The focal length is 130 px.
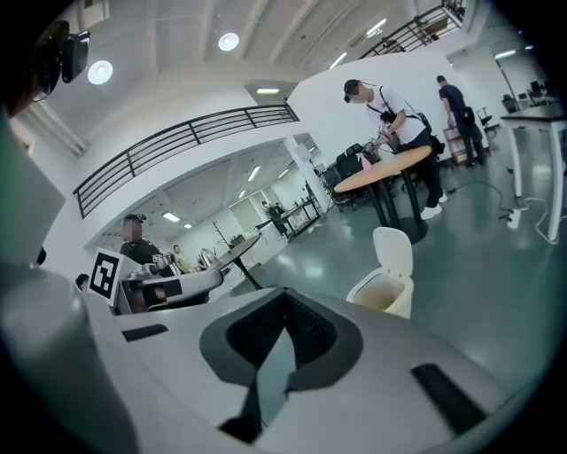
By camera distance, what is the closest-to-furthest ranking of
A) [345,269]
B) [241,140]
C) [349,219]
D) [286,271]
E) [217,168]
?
[345,269] < [286,271] < [349,219] < [241,140] < [217,168]

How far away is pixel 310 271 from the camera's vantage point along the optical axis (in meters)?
1.576

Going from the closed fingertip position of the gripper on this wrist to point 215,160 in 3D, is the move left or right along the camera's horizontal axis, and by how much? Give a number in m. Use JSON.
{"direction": "left", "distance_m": 1.387}

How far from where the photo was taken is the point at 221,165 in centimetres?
301.7

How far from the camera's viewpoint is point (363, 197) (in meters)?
2.709

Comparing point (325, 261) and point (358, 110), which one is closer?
point (325, 261)

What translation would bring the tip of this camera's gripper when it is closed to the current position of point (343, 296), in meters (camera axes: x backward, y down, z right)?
(-0.883, 0.529, 0.496)

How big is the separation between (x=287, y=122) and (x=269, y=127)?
0.640 meters

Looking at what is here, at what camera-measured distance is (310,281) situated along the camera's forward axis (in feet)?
4.630

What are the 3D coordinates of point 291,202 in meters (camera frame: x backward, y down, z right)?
(-5.437, -0.988, 0.267)

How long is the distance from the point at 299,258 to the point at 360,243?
946mm

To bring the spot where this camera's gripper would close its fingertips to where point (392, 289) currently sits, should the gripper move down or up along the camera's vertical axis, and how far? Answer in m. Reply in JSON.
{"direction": "down", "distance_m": 0.246}

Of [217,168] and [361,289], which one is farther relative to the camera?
[217,168]

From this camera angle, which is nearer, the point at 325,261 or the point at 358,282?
the point at 358,282

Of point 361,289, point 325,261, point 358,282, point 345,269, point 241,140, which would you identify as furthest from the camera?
point 241,140

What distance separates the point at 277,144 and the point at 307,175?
1.485 m

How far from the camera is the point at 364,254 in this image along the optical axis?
126.4 centimetres

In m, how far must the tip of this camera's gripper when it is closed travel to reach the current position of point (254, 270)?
2.747

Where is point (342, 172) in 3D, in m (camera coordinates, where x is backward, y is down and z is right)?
(-2.733, -1.209, 1.291)

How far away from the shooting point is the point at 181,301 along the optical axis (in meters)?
0.128

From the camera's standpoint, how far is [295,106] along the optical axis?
10.326ft

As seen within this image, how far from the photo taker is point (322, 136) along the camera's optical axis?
3.184 metres

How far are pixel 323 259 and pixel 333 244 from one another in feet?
1.014

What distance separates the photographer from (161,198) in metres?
2.478

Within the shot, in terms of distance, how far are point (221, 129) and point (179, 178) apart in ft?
4.848

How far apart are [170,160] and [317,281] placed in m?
3.067

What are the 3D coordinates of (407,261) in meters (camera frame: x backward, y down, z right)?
(-0.387, 0.129, 0.461)
